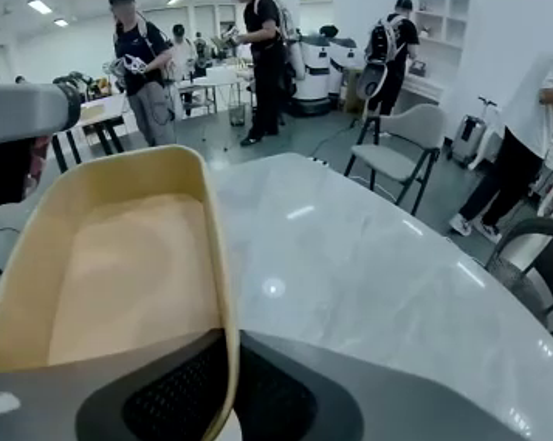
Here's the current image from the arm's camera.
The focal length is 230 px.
What's the length of the vector from the spot at pixel x=439, y=304 to the spot at pixel x=412, y=242?
a) 7.2 cm
b) 14.5 cm
Answer:
b) 14.5 cm
Between the spot at pixel x=302, y=324 and the spot at pixel x=403, y=302, what's the distance?
a) 31.2 cm
b) 53.4 cm
c) 18.2 cm
Answer:
c) 18.2 cm
camera to the spot at pixel x=412, y=242 distance pls
a) 83.8 cm
b) 48.3 cm
Answer:
b) 48.3 cm
How far back from the lens is the spot at pixel x=329, y=58?
a) 194.9 cm
b) 558.6 cm
c) 276.9 cm
d) 393.3 cm
Answer:
c) 276.9 cm
Which one is less deep in the scene, the spot at pixel x=439, y=304 or the spot at pixel x=437, y=172?
a) the spot at pixel x=439, y=304
b) the spot at pixel x=437, y=172
Answer:
a) the spot at pixel x=439, y=304
Range to the spot at pixel x=383, y=188?
a) 889.3 cm
b) 191.5 cm
c) 1916.2 cm
d) 412.7 cm
Answer:
b) 191.5 cm
How much distance lies between the spot at pixel x=329, y=58 and the spot at pixel x=383, y=188, point to point?
a) 206.0 cm
b) 346.1 cm
Answer:
a) 206.0 cm
